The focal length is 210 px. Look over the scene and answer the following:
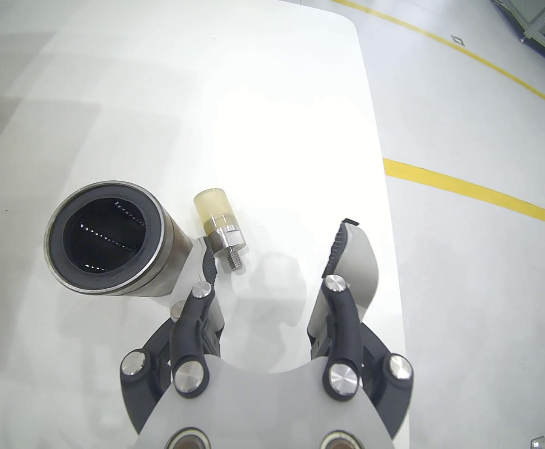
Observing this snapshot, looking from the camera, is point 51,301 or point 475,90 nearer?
point 51,301

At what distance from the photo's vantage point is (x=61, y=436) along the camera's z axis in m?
0.114

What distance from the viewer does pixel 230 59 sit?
224 millimetres

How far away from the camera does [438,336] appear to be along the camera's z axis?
783 millimetres

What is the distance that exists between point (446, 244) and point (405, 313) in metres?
0.446

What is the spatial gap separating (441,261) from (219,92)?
114.9 cm

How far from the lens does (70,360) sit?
0.127 m

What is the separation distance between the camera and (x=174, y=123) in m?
0.189

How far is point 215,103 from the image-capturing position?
0.202 m

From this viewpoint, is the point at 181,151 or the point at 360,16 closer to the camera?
the point at 181,151

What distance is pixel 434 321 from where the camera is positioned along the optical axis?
804mm

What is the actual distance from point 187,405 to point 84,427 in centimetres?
13.5

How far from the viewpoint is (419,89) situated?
127.5cm

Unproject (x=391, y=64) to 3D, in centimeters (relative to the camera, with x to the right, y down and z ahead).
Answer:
(86.0, -114.7, 130.1)

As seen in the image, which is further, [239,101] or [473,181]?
[473,181]

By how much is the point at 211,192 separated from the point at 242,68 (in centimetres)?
16.9

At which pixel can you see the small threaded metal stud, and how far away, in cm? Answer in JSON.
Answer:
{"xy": [219, 225], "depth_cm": 15.0}

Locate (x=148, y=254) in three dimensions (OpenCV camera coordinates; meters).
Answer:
(-0.051, 0.011, 0.089)
